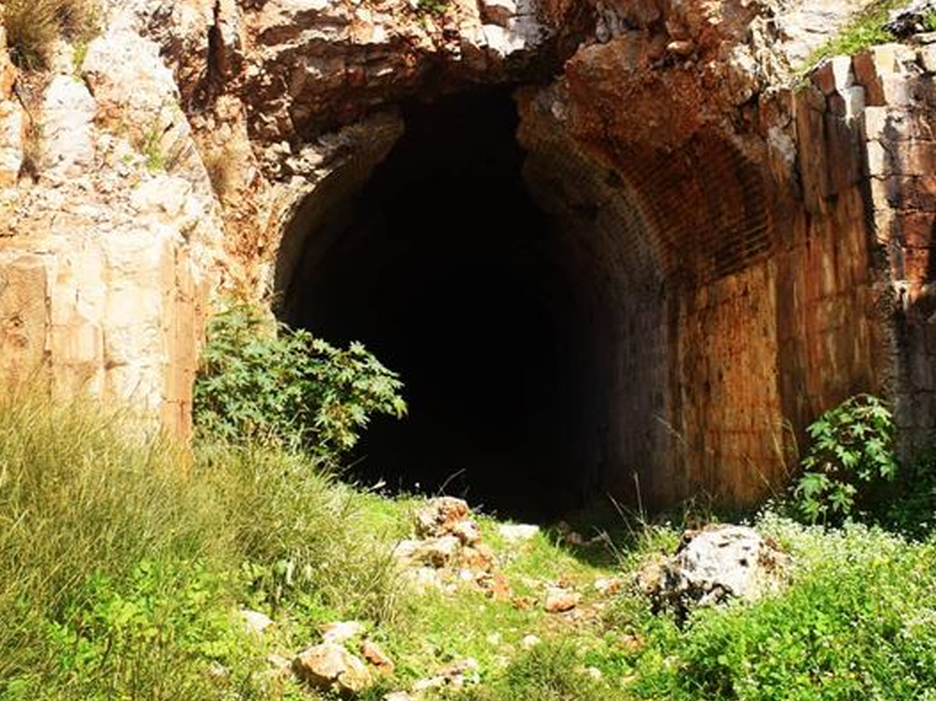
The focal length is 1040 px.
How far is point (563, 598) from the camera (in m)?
7.20
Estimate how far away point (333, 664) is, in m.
4.89
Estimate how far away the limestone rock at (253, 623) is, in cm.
515.2
